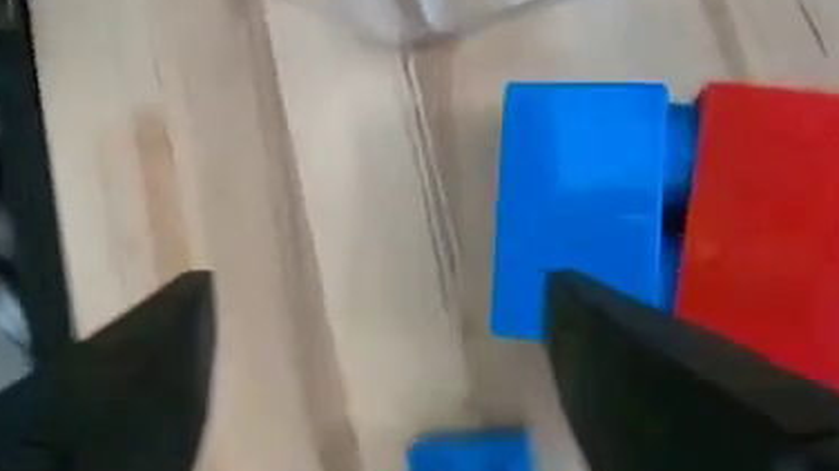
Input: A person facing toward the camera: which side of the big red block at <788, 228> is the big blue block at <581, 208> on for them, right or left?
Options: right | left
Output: right
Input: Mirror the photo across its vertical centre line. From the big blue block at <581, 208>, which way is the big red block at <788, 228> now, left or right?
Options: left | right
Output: left
